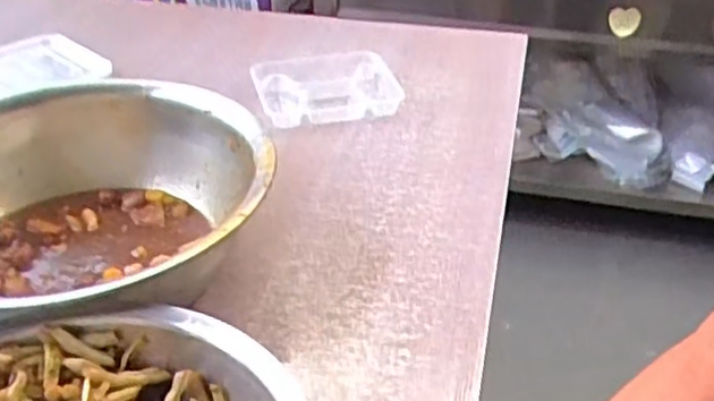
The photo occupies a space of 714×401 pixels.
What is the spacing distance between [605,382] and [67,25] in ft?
4.87

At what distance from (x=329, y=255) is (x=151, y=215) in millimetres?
227

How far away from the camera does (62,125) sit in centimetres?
93.5

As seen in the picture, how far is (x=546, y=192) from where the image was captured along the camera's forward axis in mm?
2174

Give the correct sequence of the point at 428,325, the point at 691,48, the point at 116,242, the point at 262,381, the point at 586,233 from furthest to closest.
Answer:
1. the point at 586,233
2. the point at 691,48
3. the point at 116,242
4. the point at 428,325
5. the point at 262,381

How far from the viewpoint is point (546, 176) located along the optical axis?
86.68 inches

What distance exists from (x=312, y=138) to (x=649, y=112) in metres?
1.52

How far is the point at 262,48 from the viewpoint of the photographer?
4.220 feet

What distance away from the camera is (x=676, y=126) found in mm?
2223

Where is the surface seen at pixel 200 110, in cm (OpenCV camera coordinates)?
(-18.8, -10.8, 91.2)

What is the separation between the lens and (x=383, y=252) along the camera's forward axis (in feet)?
2.86

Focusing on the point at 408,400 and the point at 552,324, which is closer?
the point at 408,400

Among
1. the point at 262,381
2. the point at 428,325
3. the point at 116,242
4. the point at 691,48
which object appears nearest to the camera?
the point at 262,381

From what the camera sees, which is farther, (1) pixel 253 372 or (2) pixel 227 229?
(2) pixel 227 229

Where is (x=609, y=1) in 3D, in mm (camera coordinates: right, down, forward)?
(647, -510, 1951)

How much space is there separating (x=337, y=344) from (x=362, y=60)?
0.59 meters

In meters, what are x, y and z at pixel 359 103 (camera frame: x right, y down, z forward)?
(0.004, -0.147, 1.152)

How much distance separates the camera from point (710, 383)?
1.137 feet

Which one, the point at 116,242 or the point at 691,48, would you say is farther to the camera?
the point at 691,48

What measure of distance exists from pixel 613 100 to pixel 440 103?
126.5 centimetres

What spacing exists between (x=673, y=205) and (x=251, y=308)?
1682 millimetres

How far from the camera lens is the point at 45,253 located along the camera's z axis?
0.85 metres

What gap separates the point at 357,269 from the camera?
0.85 metres
